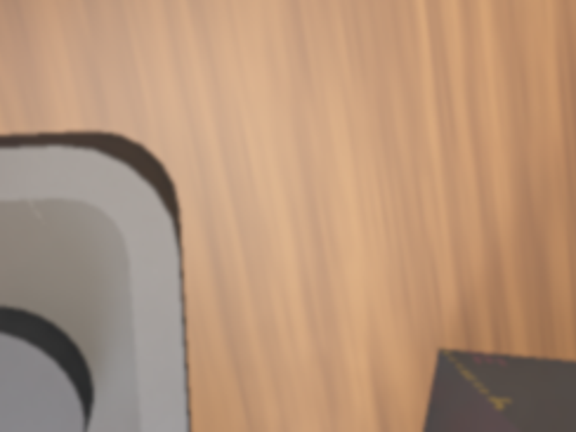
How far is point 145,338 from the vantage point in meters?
0.114

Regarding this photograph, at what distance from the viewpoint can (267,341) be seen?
160 millimetres

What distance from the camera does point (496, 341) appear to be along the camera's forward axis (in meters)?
0.167

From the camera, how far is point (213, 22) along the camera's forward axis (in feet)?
0.487

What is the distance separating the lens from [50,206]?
0.482 feet

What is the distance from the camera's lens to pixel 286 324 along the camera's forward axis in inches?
6.30

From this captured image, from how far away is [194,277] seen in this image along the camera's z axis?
0.156m

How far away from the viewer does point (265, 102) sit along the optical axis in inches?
5.99
